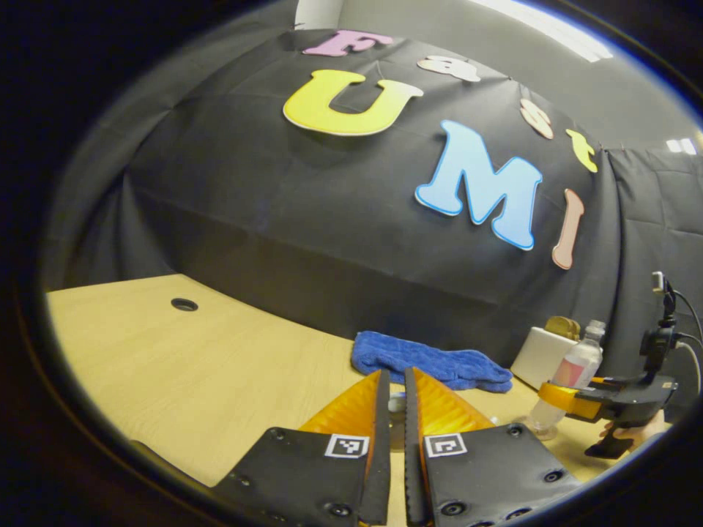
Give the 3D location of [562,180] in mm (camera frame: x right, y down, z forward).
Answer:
(731, -360, 529)

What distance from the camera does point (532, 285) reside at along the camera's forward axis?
1.710 ft

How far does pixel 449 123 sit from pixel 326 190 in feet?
1.440

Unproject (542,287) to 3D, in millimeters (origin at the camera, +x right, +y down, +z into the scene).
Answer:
(559, 77, 522)

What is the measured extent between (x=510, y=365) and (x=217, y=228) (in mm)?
924

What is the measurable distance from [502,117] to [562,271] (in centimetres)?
65.0

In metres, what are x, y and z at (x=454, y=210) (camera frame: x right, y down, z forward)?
(0.248, -0.152, 0.521)

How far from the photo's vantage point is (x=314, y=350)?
1.358 feet

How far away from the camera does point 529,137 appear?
0.534 meters

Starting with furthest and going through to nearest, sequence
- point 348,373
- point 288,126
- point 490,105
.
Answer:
point 490,105
point 288,126
point 348,373

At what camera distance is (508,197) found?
20.62 inches

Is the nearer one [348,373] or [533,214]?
[348,373]

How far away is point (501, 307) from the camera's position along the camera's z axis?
1.711 ft

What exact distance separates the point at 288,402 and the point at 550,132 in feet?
3.985

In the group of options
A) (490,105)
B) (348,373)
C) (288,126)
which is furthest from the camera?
(490,105)

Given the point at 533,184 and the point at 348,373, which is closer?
the point at 348,373

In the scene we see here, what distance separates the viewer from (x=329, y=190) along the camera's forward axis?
0.520m

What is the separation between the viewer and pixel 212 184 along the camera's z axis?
495 millimetres

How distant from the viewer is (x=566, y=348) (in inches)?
13.15

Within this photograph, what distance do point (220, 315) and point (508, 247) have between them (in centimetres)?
71.4

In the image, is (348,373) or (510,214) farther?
(510,214)

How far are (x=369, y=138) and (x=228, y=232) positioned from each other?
436 millimetres

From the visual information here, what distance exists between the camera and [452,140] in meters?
0.529
